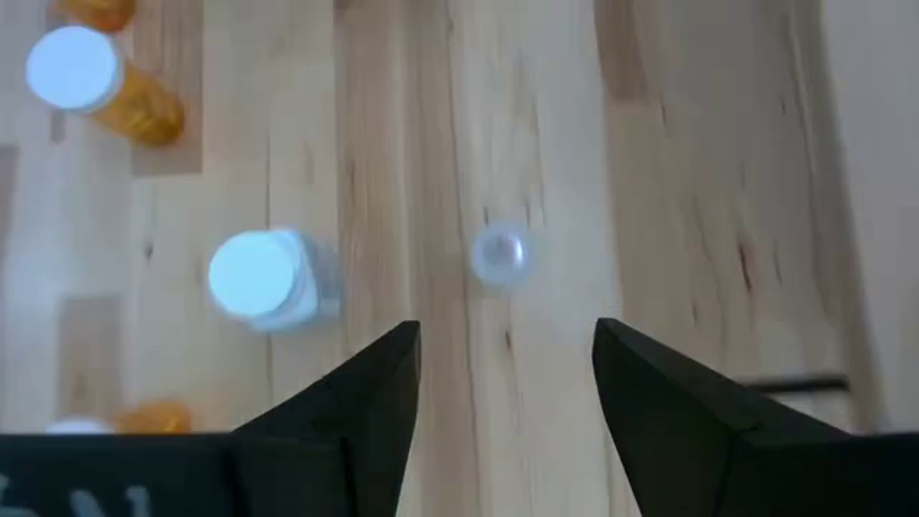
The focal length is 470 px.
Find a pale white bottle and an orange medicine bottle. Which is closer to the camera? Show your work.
Pale white bottle: at (273, 272), depth ≈ 21.1 cm
Orange medicine bottle: at (84, 79), depth ≈ 23.9 cm
Comparison: 21.1 < 23.9
Closer to the camera: pale white bottle
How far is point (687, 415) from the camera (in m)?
0.069
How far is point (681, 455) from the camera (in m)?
0.071
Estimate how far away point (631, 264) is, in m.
0.296
